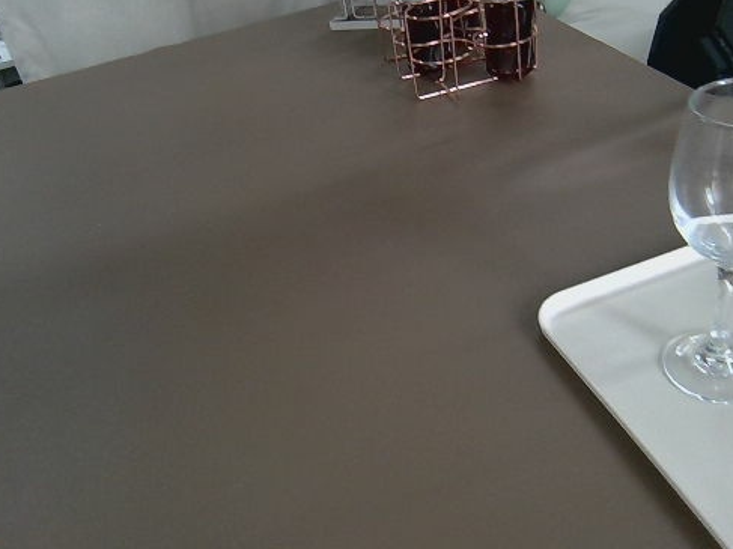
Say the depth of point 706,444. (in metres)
0.438

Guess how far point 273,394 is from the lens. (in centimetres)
54.5

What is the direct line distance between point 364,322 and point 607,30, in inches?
38.1

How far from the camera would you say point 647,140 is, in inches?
29.4

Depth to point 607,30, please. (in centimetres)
129.0

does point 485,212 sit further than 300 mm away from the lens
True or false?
true

